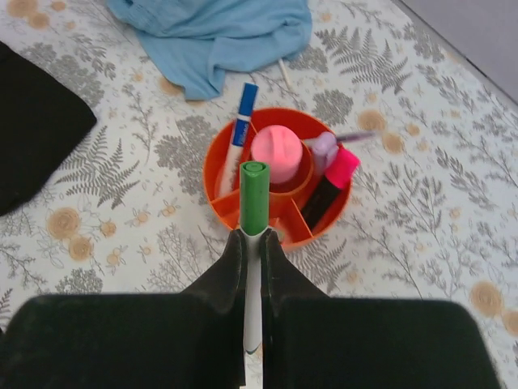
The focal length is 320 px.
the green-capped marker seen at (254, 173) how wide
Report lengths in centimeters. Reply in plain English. The green-capped marker seen at (254, 173) is roughly 1.1 centimeters across.
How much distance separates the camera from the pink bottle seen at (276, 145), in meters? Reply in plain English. The pink bottle seen at (276, 145) appears at a camera distance of 0.254 meters.
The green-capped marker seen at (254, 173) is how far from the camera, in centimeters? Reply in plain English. From the viewpoint of this photo, the green-capped marker seen at (254, 173) is 12.2 centimeters away.
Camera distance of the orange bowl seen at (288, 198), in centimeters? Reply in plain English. The orange bowl seen at (288, 198) appears at a camera distance of 30.1 centimeters.
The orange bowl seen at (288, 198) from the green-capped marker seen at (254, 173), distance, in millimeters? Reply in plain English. A straight line from the orange bowl seen at (288, 198) to the green-capped marker seen at (254, 173) would be 182 millimeters long.
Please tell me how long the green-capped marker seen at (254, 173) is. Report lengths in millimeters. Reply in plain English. The span of the green-capped marker seen at (254, 173) along its longest direction is 31 millimeters.
